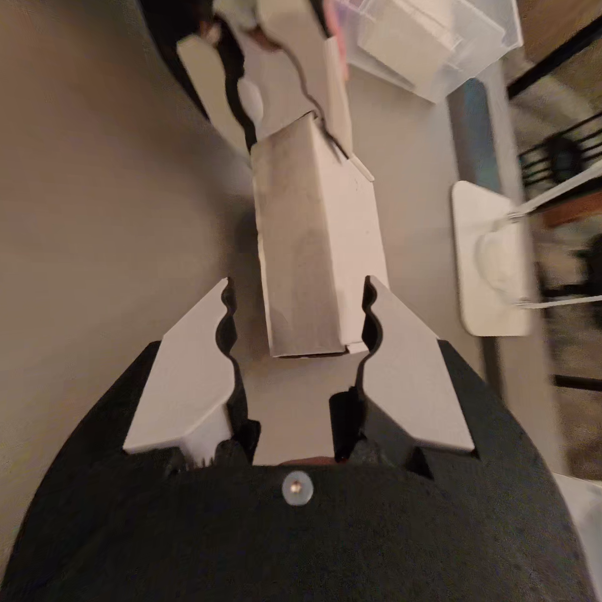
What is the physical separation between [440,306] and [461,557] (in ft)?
1.100

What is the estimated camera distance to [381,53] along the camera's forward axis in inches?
12.34

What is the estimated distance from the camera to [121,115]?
0.206 metres

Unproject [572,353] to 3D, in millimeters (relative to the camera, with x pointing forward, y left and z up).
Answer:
(2114, -2154, -416)

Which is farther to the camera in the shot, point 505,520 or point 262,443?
point 262,443

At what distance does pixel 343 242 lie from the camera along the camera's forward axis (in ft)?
0.555

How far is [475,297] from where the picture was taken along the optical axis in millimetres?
365

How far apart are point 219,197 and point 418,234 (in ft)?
0.799

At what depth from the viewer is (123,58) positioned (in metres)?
0.213

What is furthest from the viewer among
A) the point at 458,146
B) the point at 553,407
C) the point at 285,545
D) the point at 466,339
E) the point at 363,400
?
the point at 553,407

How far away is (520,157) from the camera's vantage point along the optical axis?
204.7cm

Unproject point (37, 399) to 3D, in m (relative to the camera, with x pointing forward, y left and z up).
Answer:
(0.161, 0.161, -0.060)

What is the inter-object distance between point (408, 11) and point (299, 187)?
26.4 centimetres

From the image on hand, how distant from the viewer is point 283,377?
23.4 cm

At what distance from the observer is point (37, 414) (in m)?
0.161

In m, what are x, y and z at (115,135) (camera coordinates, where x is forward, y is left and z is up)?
(0.202, 0.140, 0.124)

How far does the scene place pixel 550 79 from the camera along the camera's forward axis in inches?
99.76

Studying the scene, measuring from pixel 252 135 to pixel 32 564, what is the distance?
22.0 cm

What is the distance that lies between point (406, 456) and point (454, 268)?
359 millimetres

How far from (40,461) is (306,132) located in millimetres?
256

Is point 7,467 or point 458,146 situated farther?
point 458,146

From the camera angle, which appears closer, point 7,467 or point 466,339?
point 7,467

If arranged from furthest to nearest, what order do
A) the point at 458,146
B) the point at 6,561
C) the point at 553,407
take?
1. the point at 553,407
2. the point at 458,146
3. the point at 6,561
